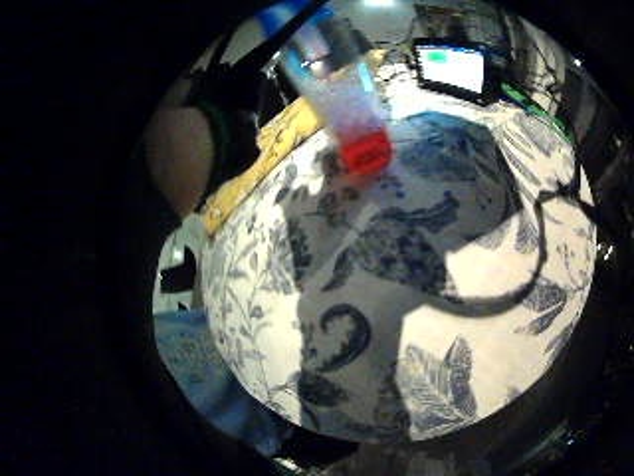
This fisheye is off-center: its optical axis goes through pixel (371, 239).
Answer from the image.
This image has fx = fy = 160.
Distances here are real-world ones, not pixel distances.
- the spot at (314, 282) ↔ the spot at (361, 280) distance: 0.043 m
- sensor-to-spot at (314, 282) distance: 0.127 m
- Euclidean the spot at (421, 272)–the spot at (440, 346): 0.052 m
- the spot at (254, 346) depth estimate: 0.125 m
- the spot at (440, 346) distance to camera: 0.085 m
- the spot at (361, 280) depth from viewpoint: 0.116 m
